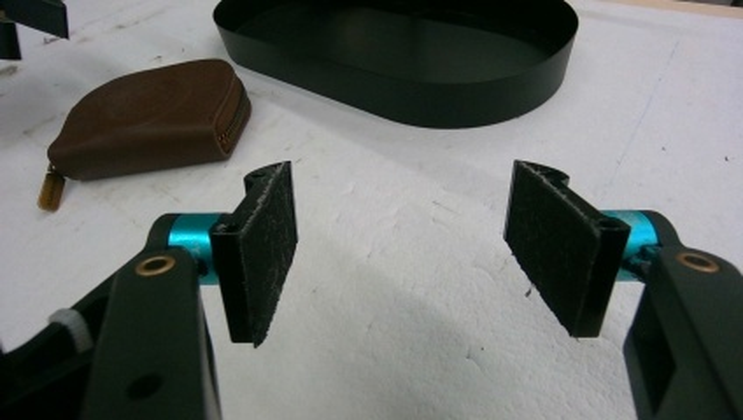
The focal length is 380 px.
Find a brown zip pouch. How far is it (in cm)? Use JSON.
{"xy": [162, 119], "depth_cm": 21.7}
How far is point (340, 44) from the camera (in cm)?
31.2
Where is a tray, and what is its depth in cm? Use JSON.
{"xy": [437, 65], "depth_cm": 27.2}
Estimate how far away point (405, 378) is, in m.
0.132
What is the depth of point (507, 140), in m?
0.209
